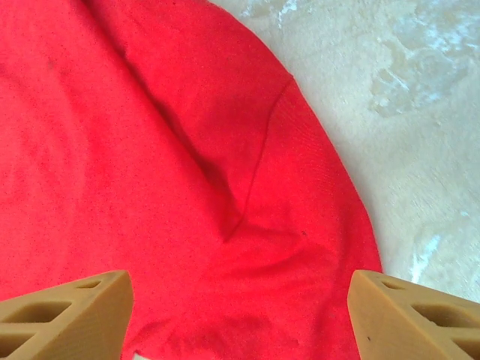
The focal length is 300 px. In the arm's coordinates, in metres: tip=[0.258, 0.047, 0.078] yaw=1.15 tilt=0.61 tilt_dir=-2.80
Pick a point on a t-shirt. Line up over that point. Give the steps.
T-shirt: at (167, 157)
Going straight down, the gripper lands at: (295, 239)
Offset right in the image ≈ -0.081 m
Offset up in the image ≈ 0.044 m
Image right, in the arm's axes = (cos(yaw), sin(yaw)) = (cos(1.15), sin(1.15)) = (0.408, 0.913)
Image up, in the arm's axes = (-sin(yaw), cos(yaw)) = (-0.913, 0.408)
Move = offset right · image right + offset up · image up = -0.081 · (0.408, 0.913) + 0.044 · (-0.913, 0.408) = (-0.073, -0.056) m
Goal = tip + move = (0.258, 0.047) + (-0.073, -0.056) = (0.185, -0.009) m
Distance to move = √((-0.073)² + (-0.056)²) = 0.092 m
Lined up to begin with (within 0.02 m)? 0.092 ≥ 0.02, so no
